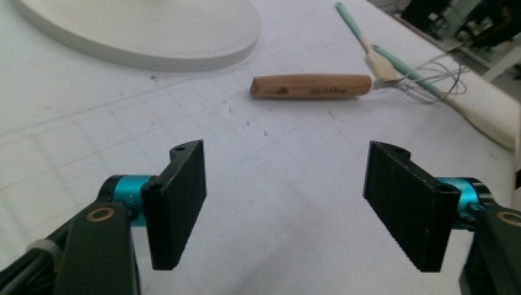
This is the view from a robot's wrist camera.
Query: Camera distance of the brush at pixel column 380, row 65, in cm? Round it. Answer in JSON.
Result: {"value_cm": 32}
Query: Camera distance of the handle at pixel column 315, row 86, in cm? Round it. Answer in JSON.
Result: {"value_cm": 22}
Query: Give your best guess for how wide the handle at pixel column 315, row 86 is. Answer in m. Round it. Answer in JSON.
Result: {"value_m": 0.02}
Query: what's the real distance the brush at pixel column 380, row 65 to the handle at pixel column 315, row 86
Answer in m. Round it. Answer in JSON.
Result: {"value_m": 0.15}
